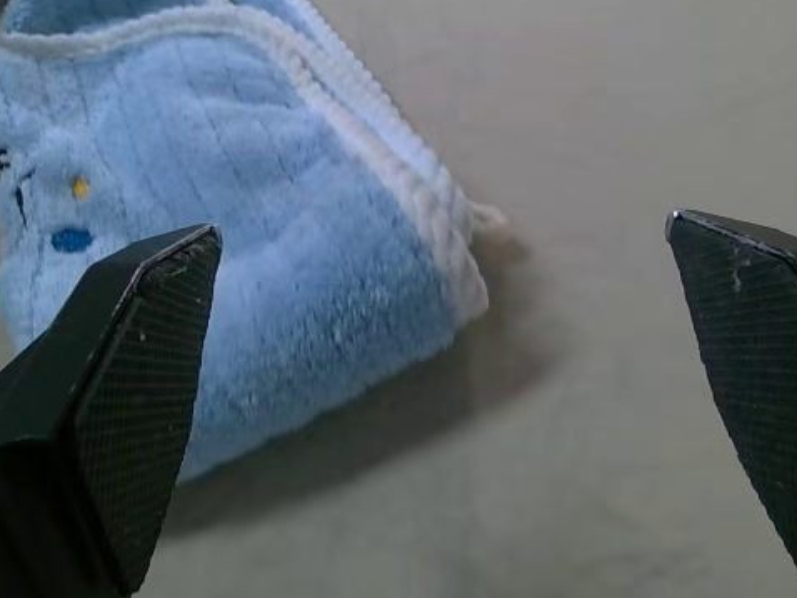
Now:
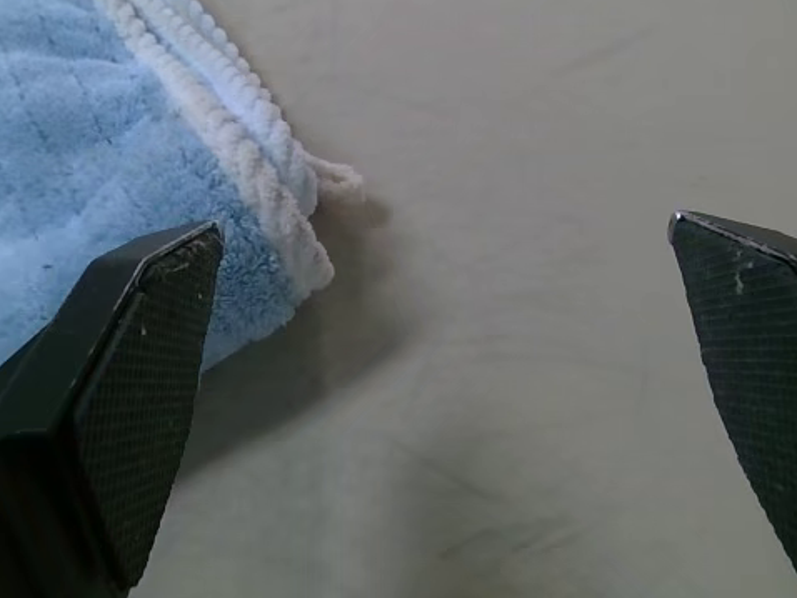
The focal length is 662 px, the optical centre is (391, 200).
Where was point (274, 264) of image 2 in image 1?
[444, 293]
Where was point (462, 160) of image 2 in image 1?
[599, 207]
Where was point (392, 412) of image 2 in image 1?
[532, 435]
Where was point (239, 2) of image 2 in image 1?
[390, 48]
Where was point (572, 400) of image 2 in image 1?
[704, 441]
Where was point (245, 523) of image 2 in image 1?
[400, 520]
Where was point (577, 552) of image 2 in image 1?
[707, 582]
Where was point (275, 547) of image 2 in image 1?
[427, 543]
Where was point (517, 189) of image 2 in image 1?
[652, 237]
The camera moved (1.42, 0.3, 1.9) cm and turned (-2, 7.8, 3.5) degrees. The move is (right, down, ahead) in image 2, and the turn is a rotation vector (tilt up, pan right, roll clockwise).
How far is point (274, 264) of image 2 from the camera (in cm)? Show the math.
Same point in image 1: (444, 293)
Lens distortion: small
Without the rotation = (444, 293) rotated by (2, -7.8, -3.5) degrees = (359, 269)
Disparity in x = 359 - 274 = 85 px
Pixels from centre = 359 - 391 = -32 px
Depth = (focal length × move right - pixels from centre × move ahead) / disparity = (662 × 1.42 - (-32) × 1.9) / 85 = (940.04 - (-60.8)) / 85 = 1000.84 / 85 = 11.8 cm
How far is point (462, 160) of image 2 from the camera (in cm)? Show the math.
Same point in image 1: (599, 207)
Lens distortion: small
Without the rotation = (599, 207) rotated by (2, -7.8, -3.5) degrees = (503, 174)
Disparity in x = 503 - 462 = 41 px
Pixels from centre = 503 - 391 = 112 px
Depth = (focal length × move right - pixels from centre × move ahead) / disparity = (662 × 1.42 - 112 × 1.9) / 41 = (940.04 - 212.8) / 41 = 727.24 / 41 = 17.7 cm
